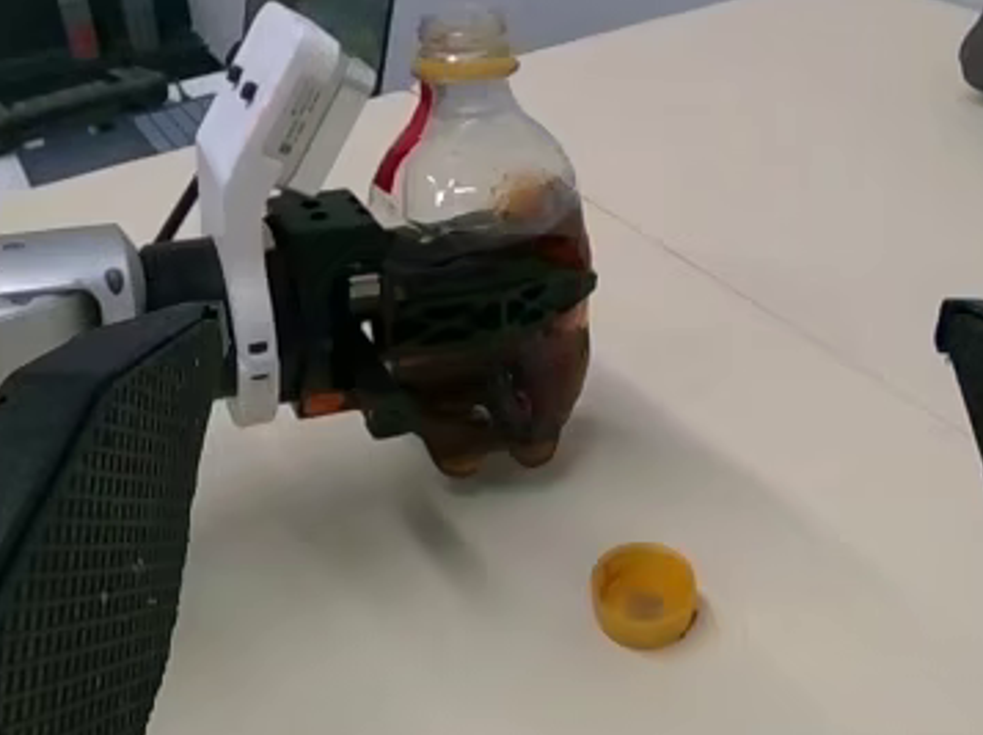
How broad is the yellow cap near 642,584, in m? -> 0.029 m
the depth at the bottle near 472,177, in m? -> 0.317 m
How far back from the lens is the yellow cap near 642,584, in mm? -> 320 mm
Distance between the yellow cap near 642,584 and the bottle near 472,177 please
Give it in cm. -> 12.9 cm
